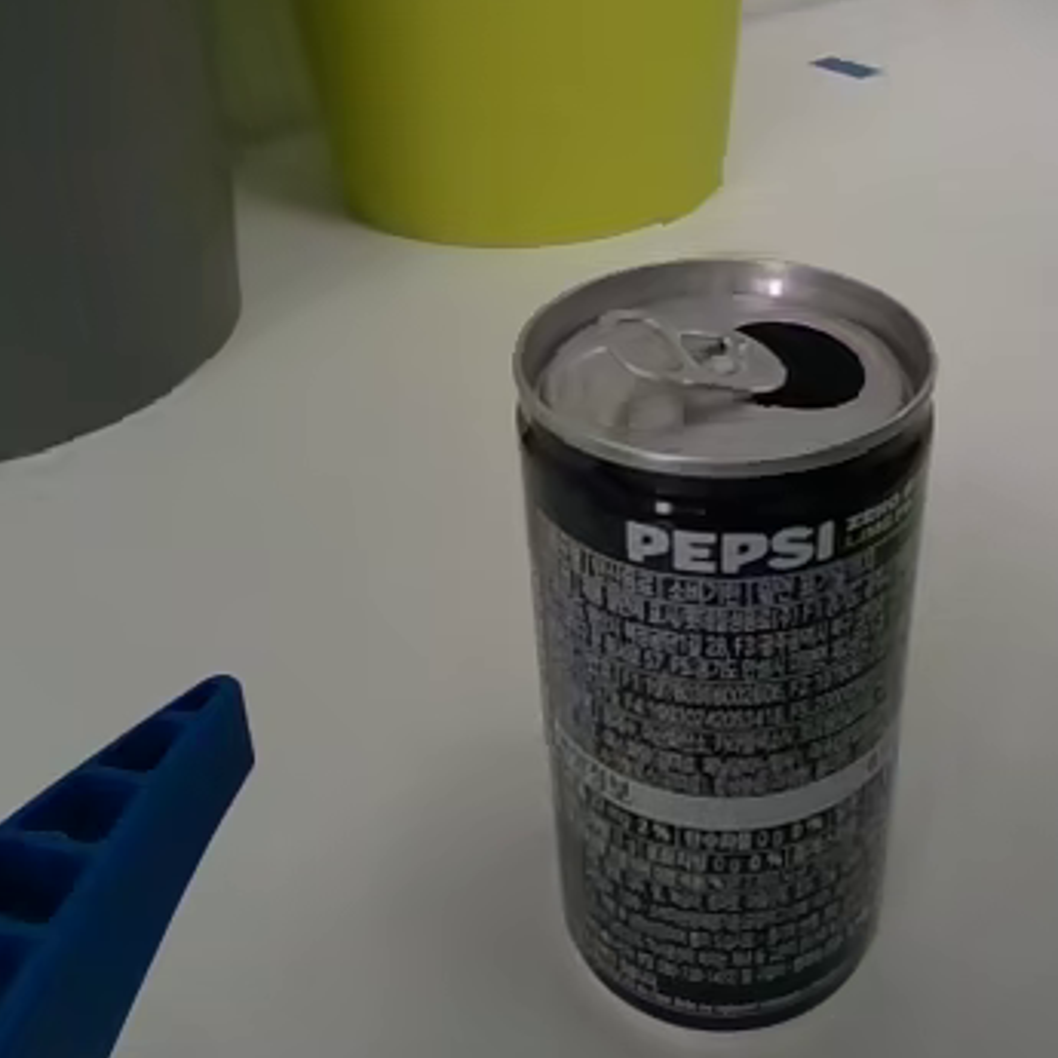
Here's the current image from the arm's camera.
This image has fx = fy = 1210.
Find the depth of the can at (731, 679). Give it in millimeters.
It's 141 millimeters away.
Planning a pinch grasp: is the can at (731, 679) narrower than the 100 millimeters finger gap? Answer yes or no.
Yes.
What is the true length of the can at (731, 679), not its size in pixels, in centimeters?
I'd say 11.2 centimeters.
